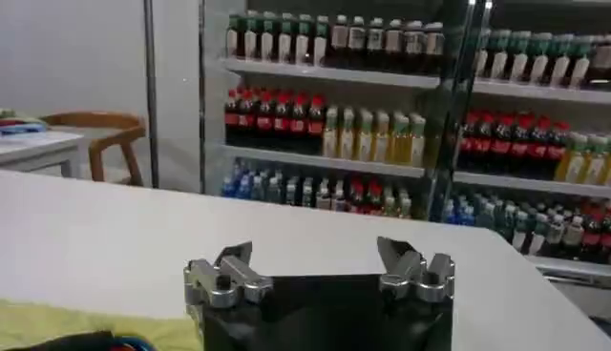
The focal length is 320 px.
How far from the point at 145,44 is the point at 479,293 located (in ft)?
7.032

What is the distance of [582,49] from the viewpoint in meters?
1.182

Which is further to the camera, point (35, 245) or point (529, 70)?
point (529, 70)

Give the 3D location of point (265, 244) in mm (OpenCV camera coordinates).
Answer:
(-67, 97, 487)

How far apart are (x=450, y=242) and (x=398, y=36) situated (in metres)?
0.955

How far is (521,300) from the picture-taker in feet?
1.338

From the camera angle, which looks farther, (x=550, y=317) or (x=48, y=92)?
(x=48, y=92)

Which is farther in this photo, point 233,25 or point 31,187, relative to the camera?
point 233,25

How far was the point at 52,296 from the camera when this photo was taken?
341 millimetres

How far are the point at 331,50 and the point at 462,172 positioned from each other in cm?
72.4

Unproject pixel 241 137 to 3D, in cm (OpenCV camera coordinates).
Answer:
(-30.5, -19.6, 141.8)

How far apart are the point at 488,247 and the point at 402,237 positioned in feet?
0.492

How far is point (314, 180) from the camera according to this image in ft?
5.025

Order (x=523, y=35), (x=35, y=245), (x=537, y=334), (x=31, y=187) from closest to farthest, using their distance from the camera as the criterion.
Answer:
(x=537, y=334), (x=35, y=245), (x=31, y=187), (x=523, y=35)

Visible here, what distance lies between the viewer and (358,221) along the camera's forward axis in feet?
1.967

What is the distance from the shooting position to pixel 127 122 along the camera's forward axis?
1.739 meters

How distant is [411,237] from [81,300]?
479 millimetres

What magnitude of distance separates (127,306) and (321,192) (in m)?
1.087

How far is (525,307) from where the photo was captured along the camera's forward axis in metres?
0.396

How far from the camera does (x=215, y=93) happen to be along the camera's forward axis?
4.567 feet

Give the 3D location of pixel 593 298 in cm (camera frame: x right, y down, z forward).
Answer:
(113.5, 46.5, 125.1)

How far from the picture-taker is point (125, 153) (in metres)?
1.513

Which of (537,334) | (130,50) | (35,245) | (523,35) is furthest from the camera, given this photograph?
(130,50)
